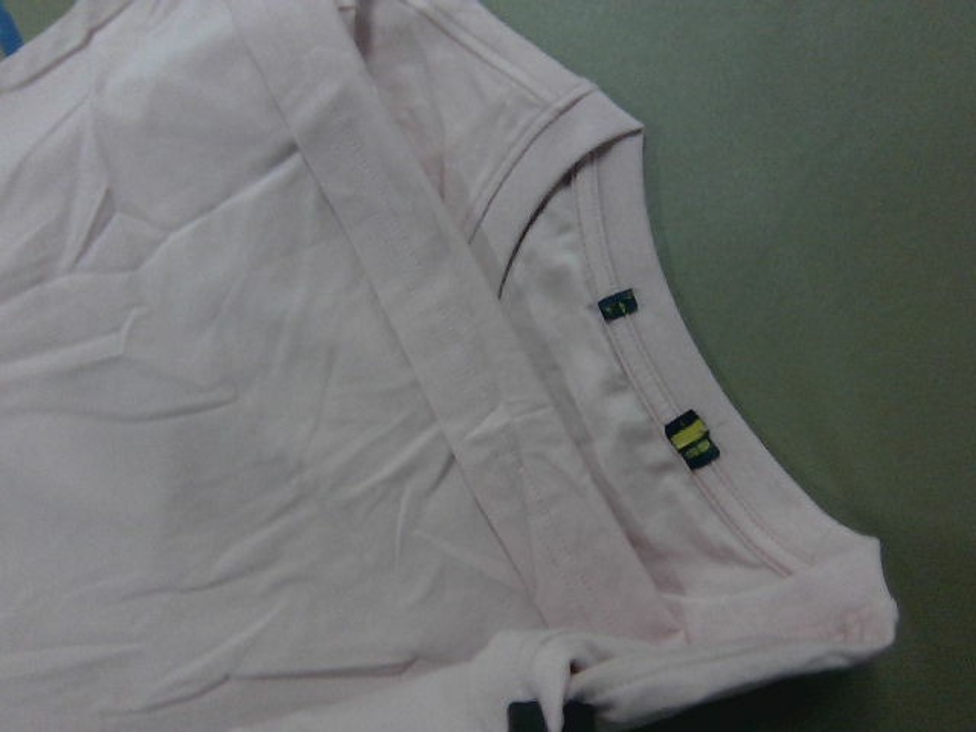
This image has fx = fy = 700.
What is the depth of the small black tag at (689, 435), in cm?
22.0
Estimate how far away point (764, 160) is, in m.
0.229
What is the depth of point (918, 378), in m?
0.219
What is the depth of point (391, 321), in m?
0.250
